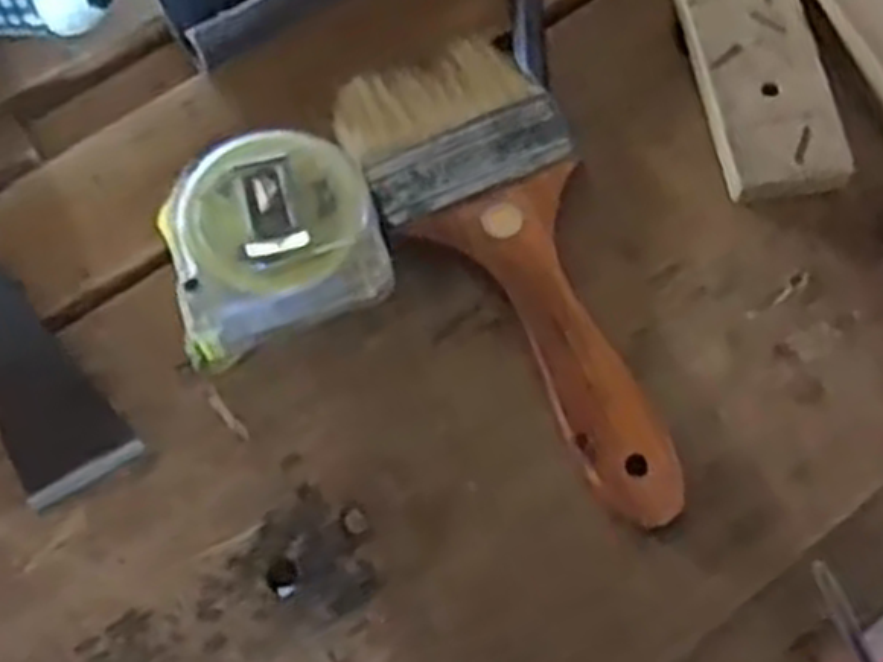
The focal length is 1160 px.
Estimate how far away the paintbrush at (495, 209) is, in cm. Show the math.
Edge pixels: (408, 65), (673, 525)
Real size parallel to the image plane ≈ 17.7 cm
Apparent size = sqrt((673 - 408)^2 + (525 - 65)^2) = 531 px
Distance from the camera = focal length * real size / apparent size = 1160 * 17.7 / 531 = 38.7 cm
